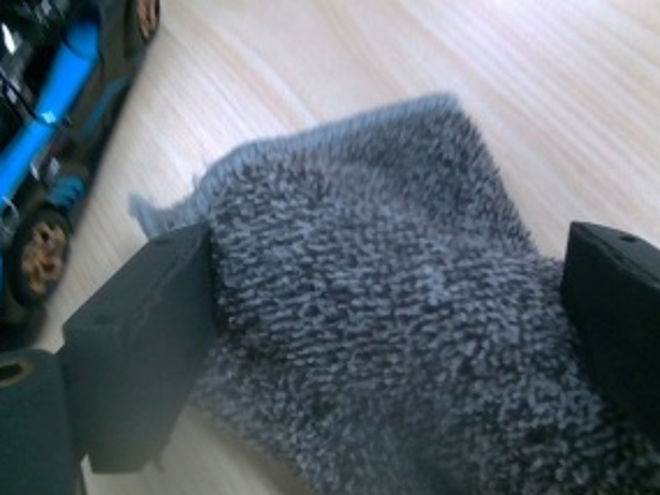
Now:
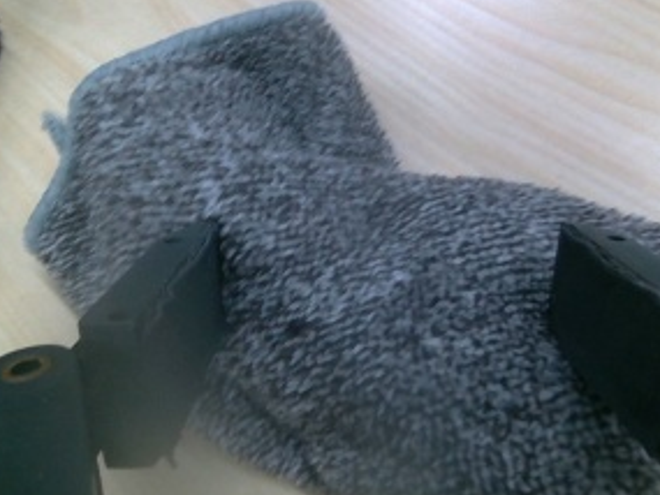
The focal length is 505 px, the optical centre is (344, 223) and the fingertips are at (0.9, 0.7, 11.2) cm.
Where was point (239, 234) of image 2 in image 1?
[480, 324]
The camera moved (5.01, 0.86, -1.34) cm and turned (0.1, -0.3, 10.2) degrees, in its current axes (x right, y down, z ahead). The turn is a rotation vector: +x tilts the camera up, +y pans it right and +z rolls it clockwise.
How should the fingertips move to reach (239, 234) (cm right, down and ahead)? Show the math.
Match in image 1: (480, 324)
Lens distortion: small
With the camera's turn undone = (480, 324) rotated by (-0.1, 0.3, -10.2) degrees = (499, 299)
Disparity in x = 499 − 239 = 260 px
Pixels from centre = 499 − 344 = 155 px
Depth = (focal length × move right − pixels from centre × move ahead) ÷ disparity = (505 × 5.01 − 155 × (-1.34)) ÷ 260 = (2530.05 − (-207.7)) ÷ 260 = 2737.75 ÷ 260 = 10.5 cm
Right of the camera = (x − centre x) × depth ÷ focal length = (239 − 344) × 10.5 ÷ 505 = -2.2 cm
Down from the camera = (y − centre y) × depth ÷ focal length = (234 − 223) × 10.5 ÷ 505 = 0.2 cm
From the fingertips = (right, down, depth) − fingertips = (-2.2, 0.2, 10.5) − (0.9, 0.7, 11.2) = (-3.1, -0.5, -0.7) cm
Would closing now pinch that exact spot? maybe
